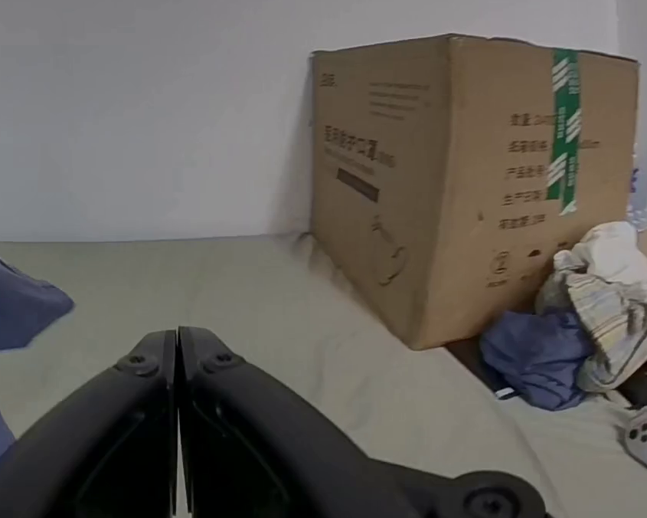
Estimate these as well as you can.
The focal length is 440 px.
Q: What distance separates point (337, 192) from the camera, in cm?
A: Estimated at 105.3cm.
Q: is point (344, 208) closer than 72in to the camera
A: Yes.
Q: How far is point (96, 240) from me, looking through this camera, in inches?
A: Somewhere near 42.9in.
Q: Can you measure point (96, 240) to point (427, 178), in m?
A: Somewhere around 0.890m.
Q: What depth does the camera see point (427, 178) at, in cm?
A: I'd say 68.5cm.
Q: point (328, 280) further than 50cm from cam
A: Yes.
